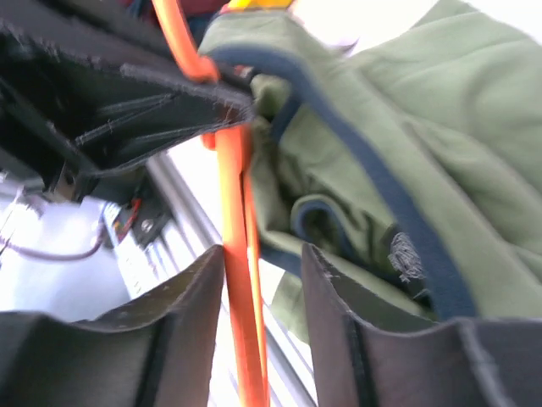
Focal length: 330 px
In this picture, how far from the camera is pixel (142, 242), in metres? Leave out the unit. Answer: 0.42
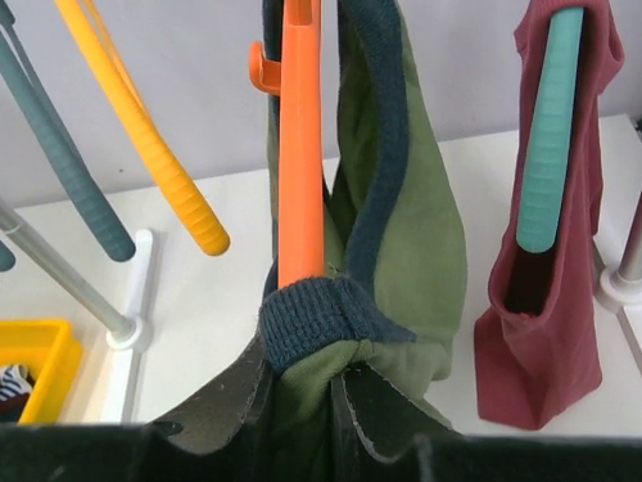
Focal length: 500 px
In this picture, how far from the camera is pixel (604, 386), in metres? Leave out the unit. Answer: 0.52
